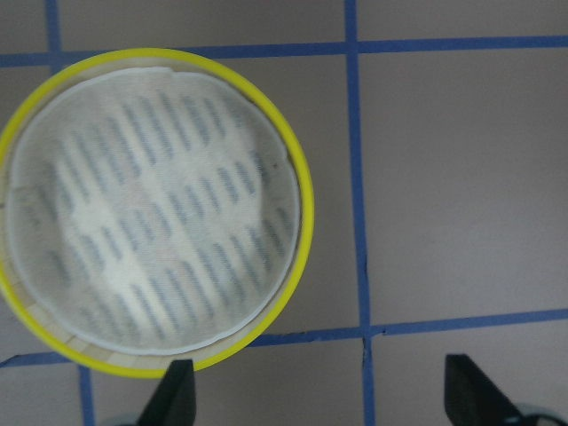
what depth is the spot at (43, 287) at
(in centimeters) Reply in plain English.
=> Its depth is about 29.6 centimeters.
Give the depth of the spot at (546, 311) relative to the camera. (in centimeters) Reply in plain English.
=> Maybe 36.5 centimeters.
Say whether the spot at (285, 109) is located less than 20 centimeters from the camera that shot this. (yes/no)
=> No.
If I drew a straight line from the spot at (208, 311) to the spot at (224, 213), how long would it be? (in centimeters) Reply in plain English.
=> They're about 7.8 centimeters apart.
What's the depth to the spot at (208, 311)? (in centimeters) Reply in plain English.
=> I'd say 32.2 centimeters.
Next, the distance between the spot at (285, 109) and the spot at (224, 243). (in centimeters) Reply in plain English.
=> 11.9 centimeters or so.
